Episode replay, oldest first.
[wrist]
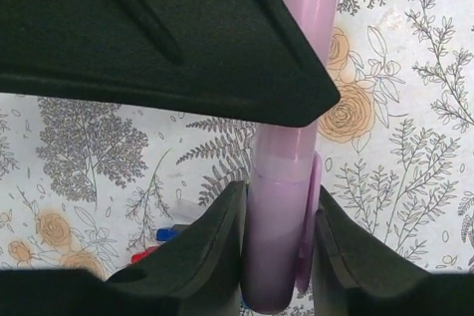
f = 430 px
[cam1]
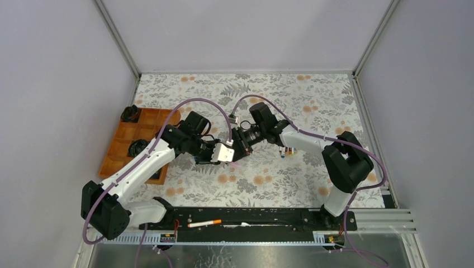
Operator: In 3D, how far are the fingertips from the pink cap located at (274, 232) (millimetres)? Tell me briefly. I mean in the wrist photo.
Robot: My estimate: 43 mm.
